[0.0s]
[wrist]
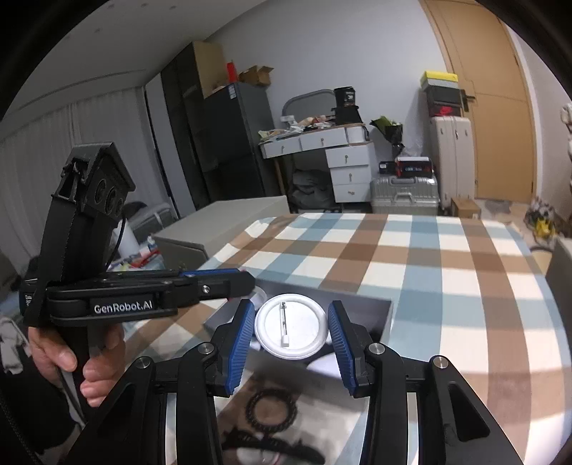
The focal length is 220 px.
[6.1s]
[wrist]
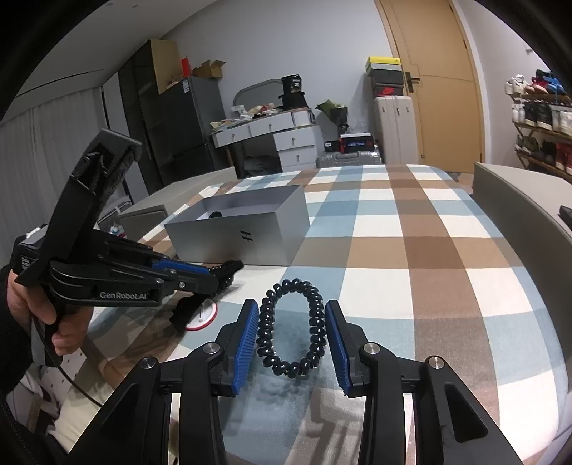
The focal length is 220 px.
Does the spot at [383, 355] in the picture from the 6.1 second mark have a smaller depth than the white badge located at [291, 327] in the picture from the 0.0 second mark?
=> yes
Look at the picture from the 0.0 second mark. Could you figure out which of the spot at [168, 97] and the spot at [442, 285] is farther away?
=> spot at [168, 97]
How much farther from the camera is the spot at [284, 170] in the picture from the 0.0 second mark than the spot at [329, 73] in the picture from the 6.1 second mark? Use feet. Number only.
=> 2.0
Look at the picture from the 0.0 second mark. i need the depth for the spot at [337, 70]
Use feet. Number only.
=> 5.1
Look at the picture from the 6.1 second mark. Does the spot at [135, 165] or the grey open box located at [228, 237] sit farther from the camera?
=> spot at [135, 165]
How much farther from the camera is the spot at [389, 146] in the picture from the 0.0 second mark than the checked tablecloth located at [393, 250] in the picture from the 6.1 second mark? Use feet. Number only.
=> 4.8
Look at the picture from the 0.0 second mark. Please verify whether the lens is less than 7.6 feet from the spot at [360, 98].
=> yes
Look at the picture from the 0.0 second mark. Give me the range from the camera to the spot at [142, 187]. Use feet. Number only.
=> 8.7
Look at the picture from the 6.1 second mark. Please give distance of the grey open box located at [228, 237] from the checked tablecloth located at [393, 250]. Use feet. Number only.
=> 0.6
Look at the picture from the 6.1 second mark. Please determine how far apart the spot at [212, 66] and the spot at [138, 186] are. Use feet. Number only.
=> 6.2
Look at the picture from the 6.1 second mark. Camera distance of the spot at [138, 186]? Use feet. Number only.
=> 8.1
